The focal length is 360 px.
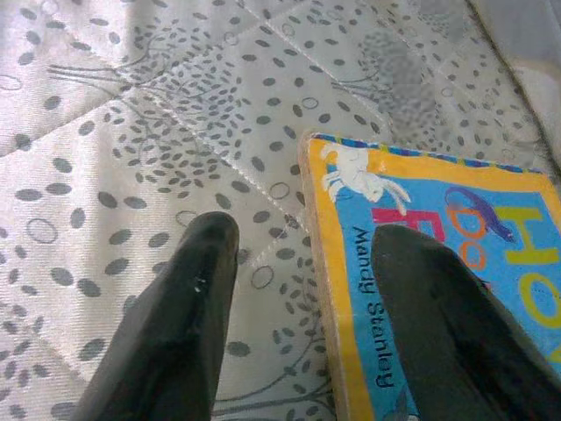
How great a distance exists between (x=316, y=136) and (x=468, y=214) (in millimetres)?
86

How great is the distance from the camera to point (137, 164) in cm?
14.9

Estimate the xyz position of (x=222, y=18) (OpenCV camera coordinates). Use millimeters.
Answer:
(-34, -108, 201)

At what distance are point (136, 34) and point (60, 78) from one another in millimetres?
45

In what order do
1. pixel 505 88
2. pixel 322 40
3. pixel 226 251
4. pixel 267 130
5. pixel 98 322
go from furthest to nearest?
pixel 505 88
pixel 322 40
pixel 267 130
pixel 98 322
pixel 226 251

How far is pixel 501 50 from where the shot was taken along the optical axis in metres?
0.278

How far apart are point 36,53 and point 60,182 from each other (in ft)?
0.225

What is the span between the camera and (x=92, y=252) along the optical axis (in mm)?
129

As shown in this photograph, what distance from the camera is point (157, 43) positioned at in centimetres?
18.1

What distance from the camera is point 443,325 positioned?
6.5 cm

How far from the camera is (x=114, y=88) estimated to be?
16.3 cm

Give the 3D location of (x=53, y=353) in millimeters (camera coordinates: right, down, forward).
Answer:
(-73, 45, 113)

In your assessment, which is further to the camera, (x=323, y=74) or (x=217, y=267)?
(x=323, y=74)

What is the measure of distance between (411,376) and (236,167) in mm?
111

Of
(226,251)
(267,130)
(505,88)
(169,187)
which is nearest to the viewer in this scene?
(226,251)

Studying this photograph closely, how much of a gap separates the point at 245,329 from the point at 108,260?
5.6 centimetres

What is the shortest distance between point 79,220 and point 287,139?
0.096m

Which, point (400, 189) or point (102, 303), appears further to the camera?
point (400, 189)

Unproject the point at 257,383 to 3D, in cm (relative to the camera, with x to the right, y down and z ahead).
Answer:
(-0.9, 6.0, 12.4)

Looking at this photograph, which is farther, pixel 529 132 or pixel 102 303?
pixel 529 132

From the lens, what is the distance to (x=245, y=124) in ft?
0.565

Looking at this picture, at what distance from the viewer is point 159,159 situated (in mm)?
153

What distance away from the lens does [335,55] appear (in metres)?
0.214
